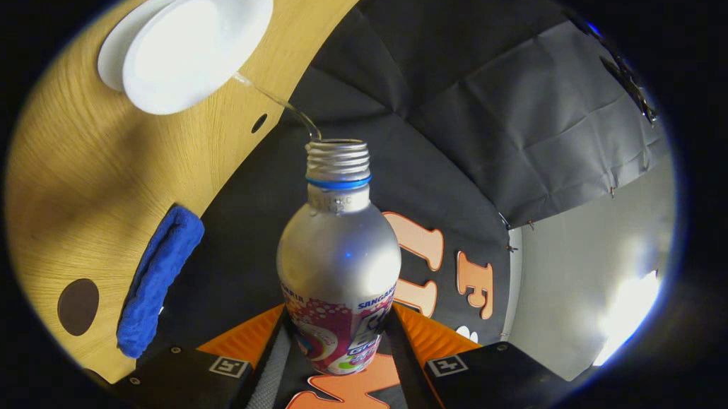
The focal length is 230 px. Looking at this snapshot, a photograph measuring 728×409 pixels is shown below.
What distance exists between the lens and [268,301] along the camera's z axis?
438mm

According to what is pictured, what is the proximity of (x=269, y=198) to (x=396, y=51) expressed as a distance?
674 mm

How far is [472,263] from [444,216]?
28.9 cm

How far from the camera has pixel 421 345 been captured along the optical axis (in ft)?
0.283

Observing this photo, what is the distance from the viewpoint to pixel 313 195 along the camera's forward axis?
3.63 inches

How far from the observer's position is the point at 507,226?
1.406m

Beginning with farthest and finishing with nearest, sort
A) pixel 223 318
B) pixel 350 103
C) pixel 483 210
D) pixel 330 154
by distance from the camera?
pixel 483 210, pixel 350 103, pixel 223 318, pixel 330 154

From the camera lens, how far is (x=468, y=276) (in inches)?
33.58

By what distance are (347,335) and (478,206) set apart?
115.8cm

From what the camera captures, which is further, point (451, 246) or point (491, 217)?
point (491, 217)

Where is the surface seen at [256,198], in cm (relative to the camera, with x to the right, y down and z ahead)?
(-28.3, -1.8, 55.3)

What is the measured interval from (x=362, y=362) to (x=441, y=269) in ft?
2.293

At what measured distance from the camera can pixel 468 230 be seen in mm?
970

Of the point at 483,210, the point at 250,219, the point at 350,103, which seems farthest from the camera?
the point at 483,210

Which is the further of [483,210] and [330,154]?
[483,210]

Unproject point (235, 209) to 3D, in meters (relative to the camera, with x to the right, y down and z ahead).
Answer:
(-0.325, 0.014, 0.510)

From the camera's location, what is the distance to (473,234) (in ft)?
3.266

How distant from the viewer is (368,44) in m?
0.568

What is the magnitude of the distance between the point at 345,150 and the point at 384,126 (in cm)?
83.3

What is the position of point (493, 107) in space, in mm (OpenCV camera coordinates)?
(536, -437, 728)

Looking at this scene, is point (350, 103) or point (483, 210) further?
point (483, 210)

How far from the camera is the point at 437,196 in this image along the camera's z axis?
0.895 meters

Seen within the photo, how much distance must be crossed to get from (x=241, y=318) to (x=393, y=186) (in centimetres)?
64.5
